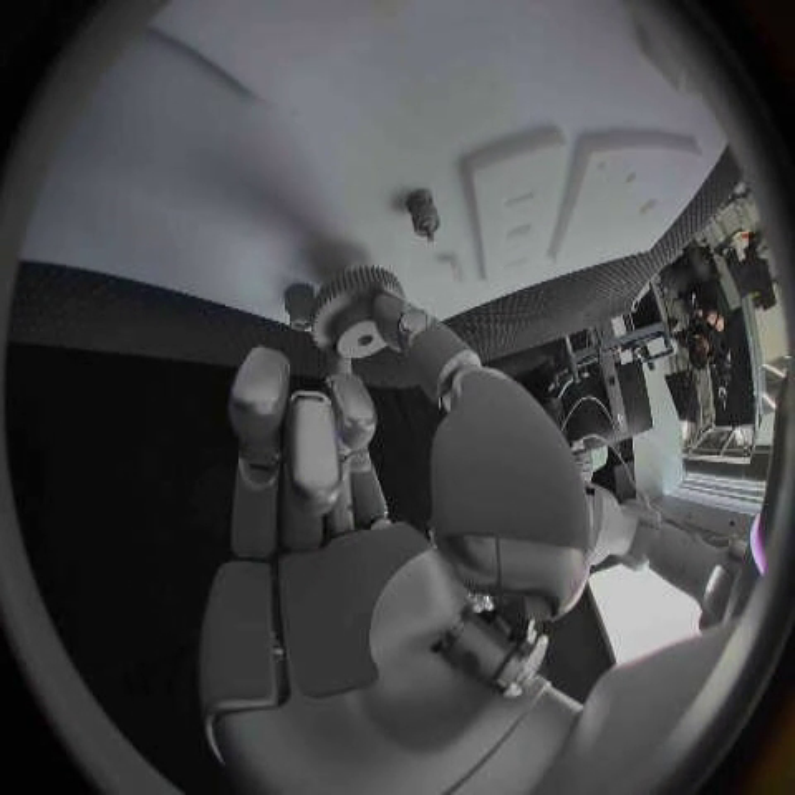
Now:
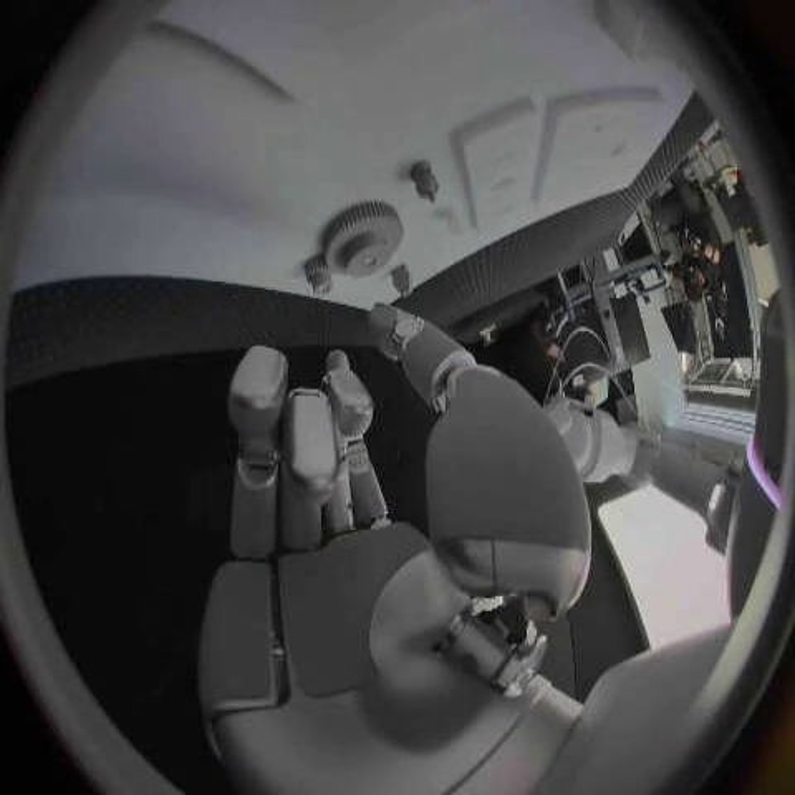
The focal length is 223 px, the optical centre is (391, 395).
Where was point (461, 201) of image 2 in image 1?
[468, 245]
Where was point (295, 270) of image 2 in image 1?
[276, 299]
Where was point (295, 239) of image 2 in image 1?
[272, 265]
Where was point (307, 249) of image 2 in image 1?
[287, 277]
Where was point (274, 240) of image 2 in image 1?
[248, 263]
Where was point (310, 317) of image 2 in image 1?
[297, 348]
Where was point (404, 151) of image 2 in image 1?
[402, 177]
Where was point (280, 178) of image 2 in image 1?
[248, 192]
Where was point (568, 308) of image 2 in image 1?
[573, 371]
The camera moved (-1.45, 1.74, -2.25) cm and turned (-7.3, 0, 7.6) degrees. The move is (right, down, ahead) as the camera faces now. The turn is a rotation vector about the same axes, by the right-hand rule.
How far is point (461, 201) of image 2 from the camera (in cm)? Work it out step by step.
Match in image 1: (468, 245)
Lens distortion: too large to triangulate
Depth ≈ 14.5 cm
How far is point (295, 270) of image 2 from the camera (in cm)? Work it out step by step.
Match in image 1: (276, 299)
Lens distortion: too large to triangulate
Depth ≈ 15.5 cm
